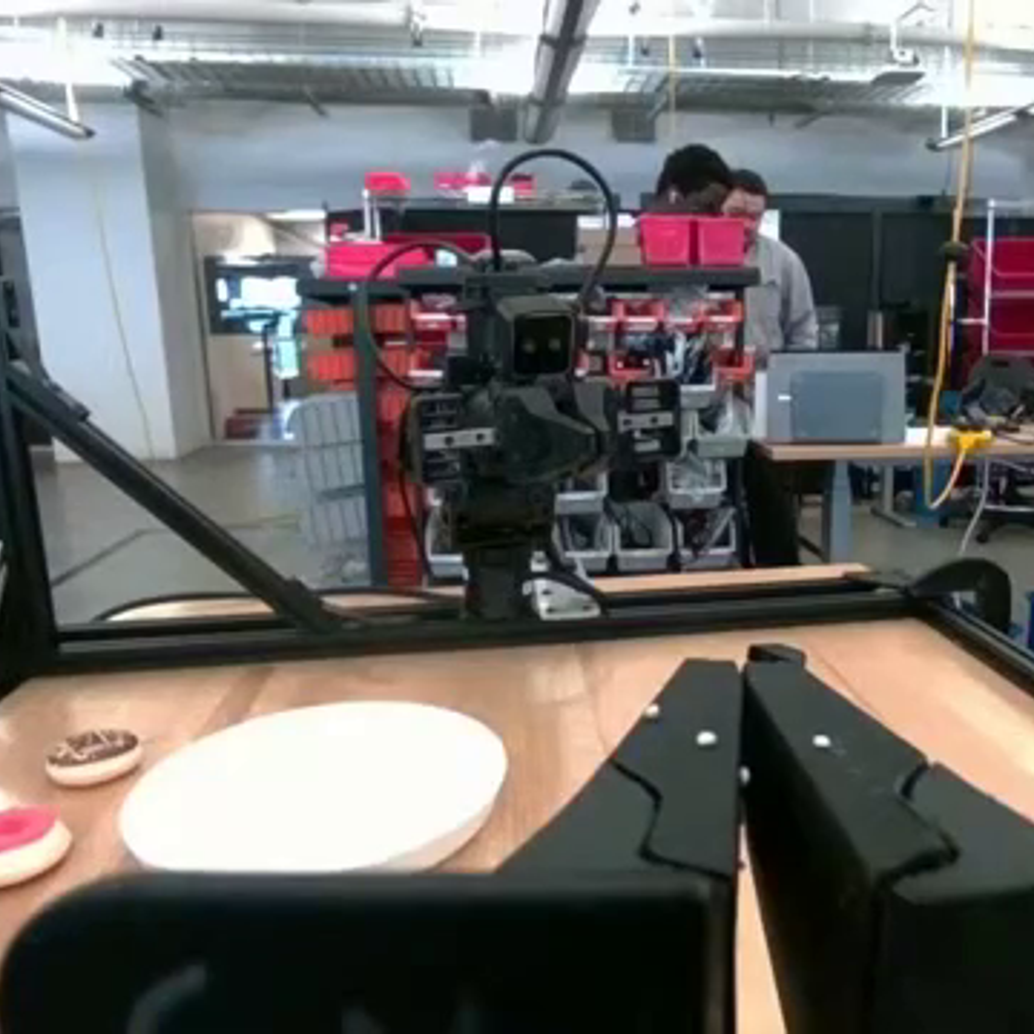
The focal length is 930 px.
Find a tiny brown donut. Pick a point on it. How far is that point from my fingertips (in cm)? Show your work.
Where the fingertips would meet: pixel (736, 678), depth: about 10.9 cm
Tiny brown donut: pixel (96, 756), depth: about 57.0 cm
Ahead = object depth - fingertip depth = 57.0 - 10.9 = 46.1 cm
Right of the fingertips: about -35.2 cm
Down from the fingertips: about 12.8 cm
Total distance = sqrt(ahead^2 + right^2 + down^2) = sqrt(46.1^2 + (-35.2)^2 + 12.8^2) = 59.4 cm
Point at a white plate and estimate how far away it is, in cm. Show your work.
Pixel: (337, 788)
Opposite edges: (129, 794), (499, 781)
Size in pixels = sqrt((499 - 129)^2 + (794 - 781)^2) = 370 px
True size: about 19.3 cm
Depth = focal length * true size / size in pixels = 930 * 19.3 / 370 = 48.5 cm
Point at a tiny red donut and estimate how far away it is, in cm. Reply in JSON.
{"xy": [4, 831], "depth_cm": 45.3}
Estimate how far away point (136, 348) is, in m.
4.881
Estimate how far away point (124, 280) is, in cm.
486.4
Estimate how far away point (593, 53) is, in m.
4.837
